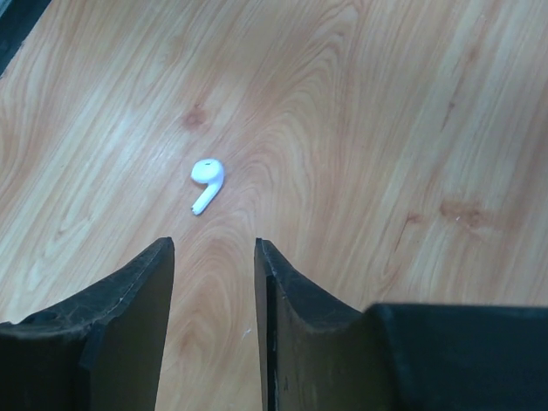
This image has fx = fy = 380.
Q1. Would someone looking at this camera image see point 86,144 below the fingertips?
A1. No.

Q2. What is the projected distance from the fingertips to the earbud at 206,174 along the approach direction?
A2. Roughly 2.6 inches.

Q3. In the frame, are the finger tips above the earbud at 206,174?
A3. No.

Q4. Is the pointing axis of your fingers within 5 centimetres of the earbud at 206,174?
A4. Yes

